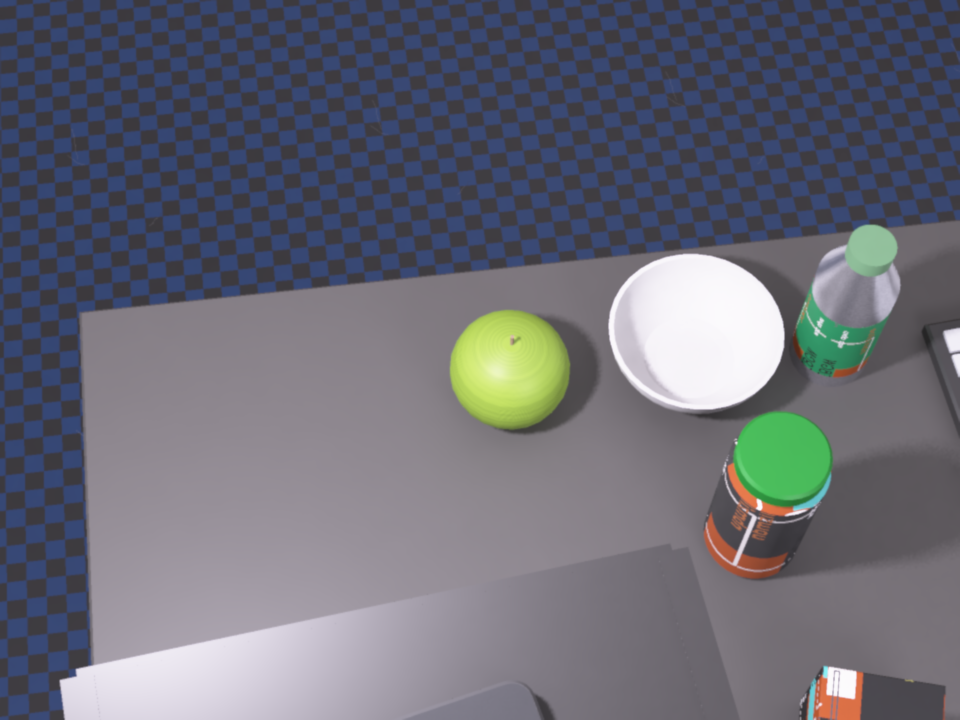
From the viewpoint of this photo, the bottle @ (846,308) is 44.5 inches away.
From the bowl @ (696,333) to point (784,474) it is 8.3 inches.
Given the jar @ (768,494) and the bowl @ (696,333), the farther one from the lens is the bowl.
